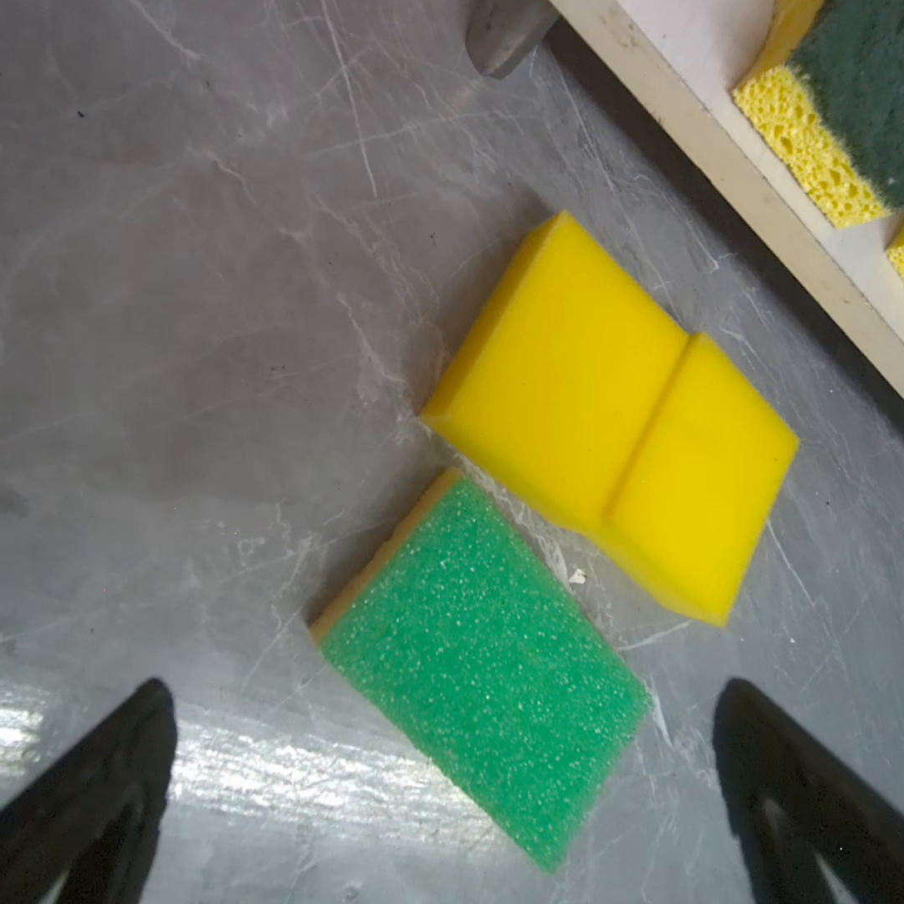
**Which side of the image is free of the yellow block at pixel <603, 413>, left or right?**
Left

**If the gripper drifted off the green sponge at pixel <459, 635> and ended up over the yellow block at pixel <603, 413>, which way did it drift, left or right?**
Right

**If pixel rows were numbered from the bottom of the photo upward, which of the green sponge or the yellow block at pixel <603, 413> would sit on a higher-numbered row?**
The yellow block

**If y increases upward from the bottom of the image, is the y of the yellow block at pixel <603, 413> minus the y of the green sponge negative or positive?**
Positive

